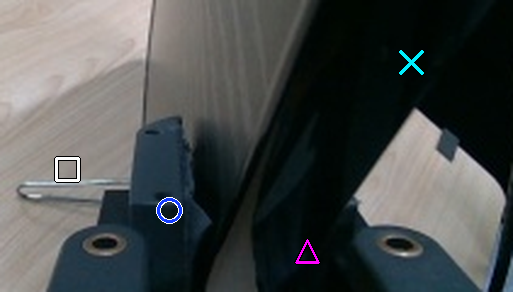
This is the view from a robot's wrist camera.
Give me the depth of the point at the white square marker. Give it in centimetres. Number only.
31.8

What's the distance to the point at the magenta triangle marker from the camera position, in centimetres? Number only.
7.5

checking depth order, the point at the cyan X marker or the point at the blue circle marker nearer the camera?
point at the cyan X marker

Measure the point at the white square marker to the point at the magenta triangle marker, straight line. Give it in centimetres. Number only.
27.3

